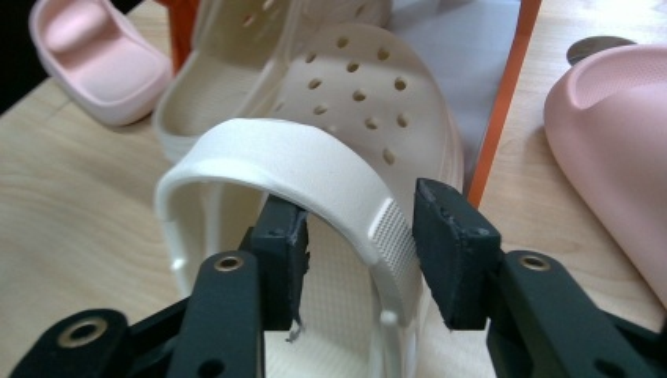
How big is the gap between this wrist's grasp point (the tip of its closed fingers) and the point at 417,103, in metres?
0.077

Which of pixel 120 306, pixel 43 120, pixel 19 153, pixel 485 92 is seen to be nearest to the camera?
pixel 120 306

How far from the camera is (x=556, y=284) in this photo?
6.2cm

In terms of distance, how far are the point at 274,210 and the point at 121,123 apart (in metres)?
0.305

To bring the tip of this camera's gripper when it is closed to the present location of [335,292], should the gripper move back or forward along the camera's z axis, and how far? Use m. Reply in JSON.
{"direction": "forward", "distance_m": 0.084}

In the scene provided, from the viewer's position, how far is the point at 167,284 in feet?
0.725

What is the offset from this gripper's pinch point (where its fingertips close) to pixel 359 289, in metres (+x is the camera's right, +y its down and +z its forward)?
(0.006, 0.051, 0.082)

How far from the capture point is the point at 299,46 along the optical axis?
21.9cm

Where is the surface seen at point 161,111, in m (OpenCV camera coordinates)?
(-0.112, -0.051, 0.223)

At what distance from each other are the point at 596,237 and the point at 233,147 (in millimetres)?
197

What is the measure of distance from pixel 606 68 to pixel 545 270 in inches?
7.82

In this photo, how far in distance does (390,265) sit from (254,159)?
0.042 meters

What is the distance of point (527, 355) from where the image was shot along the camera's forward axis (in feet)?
0.204

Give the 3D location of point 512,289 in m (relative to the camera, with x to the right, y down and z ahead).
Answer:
(0.034, 0.019, 0.064)

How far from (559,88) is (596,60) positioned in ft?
0.083

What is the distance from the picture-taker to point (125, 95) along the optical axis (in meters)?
0.308

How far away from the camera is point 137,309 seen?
0.707ft

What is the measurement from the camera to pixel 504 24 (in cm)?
28.8

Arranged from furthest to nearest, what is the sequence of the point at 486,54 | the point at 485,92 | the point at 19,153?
the point at 19,153, the point at 486,54, the point at 485,92

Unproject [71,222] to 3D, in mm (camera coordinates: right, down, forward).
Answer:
(-208, 27, 270)

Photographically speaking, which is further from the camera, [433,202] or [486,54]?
[486,54]

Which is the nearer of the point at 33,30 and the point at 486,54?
the point at 486,54

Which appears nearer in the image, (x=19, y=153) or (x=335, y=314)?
(x=335, y=314)

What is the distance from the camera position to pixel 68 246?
257 millimetres

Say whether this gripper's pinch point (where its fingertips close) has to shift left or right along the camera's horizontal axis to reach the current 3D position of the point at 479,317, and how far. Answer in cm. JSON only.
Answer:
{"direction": "right", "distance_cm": 2.3}

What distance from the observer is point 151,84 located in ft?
1.015

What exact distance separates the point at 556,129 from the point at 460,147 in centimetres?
5.6
